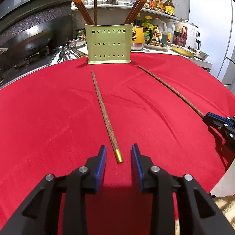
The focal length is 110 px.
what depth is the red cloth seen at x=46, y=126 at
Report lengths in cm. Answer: About 15.3 centimeters.
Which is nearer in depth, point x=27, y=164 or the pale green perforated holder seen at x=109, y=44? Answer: Point x=27, y=164.
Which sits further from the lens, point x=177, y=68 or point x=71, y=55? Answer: Point x=71, y=55.
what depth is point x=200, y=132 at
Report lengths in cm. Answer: About 14.9 centimeters.
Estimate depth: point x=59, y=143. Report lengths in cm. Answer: About 13.5 centimeters.
